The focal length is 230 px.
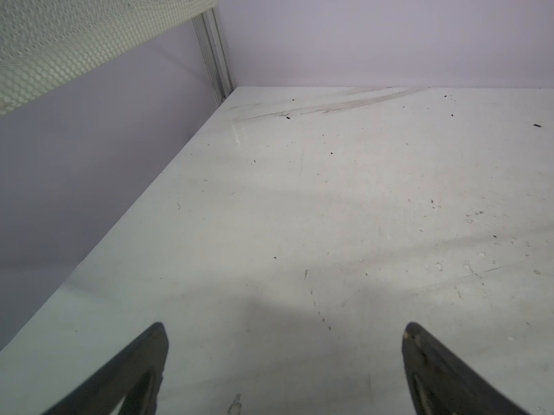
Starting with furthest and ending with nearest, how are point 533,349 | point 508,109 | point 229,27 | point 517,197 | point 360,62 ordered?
point 229,27
point 360,62
point 508,109
point 517,197
point 533,349

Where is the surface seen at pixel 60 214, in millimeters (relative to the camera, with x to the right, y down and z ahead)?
(-215, 6, 241)

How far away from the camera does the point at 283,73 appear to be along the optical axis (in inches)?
16.49

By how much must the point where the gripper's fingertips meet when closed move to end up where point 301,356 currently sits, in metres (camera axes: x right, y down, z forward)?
(0.012, 0.036, 0.049)

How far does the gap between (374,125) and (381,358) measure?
24.4 centimetres

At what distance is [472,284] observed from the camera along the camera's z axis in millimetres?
152

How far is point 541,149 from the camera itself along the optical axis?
0.22 meters

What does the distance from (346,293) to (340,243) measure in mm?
39

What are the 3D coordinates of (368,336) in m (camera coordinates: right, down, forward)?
(0.057, 0.075, 0.144)

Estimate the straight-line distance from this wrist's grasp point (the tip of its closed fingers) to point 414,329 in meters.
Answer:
0.05

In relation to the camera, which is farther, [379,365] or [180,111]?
[180,111]

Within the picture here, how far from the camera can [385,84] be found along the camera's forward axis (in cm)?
37.3

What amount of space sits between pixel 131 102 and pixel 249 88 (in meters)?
0.20

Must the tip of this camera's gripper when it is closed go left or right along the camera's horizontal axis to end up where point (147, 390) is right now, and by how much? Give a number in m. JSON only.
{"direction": "left", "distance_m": 0.048}

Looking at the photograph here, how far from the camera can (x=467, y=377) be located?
0.213 feet

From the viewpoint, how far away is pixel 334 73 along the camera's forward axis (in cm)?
39.0

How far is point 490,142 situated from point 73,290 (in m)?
0.42

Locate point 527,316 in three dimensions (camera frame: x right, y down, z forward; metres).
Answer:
(0.151, 0.062, 0.135)

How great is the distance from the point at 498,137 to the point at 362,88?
0.19 m

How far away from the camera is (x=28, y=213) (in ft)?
0.72

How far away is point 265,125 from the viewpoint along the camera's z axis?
33.2cm

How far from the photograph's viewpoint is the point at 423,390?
82 millimetres

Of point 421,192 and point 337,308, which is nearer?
point 337,308

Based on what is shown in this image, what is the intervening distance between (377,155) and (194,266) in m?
0.21

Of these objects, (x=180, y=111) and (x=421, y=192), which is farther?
(x=180, y=111)

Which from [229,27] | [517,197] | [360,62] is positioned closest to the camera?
[517,197]

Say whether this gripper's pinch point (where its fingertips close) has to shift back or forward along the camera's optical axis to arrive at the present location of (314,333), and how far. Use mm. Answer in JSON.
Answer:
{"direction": "forward", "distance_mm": 56}
